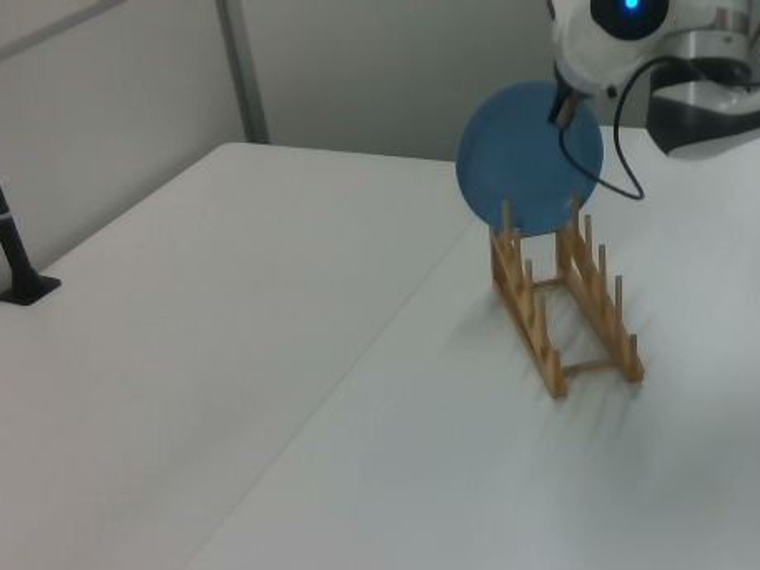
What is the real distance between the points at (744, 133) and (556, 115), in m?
0.290
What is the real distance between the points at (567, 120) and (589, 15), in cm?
25.6
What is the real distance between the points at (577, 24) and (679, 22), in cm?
9.7
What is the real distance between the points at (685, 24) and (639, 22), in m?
0.053
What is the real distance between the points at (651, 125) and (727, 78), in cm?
8.7
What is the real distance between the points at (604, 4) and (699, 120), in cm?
14.3
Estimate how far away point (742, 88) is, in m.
0.998
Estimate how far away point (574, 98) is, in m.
1.172
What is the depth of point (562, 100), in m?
1.189
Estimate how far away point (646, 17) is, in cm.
94.0
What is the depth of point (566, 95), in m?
1.176
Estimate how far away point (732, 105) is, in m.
0.976
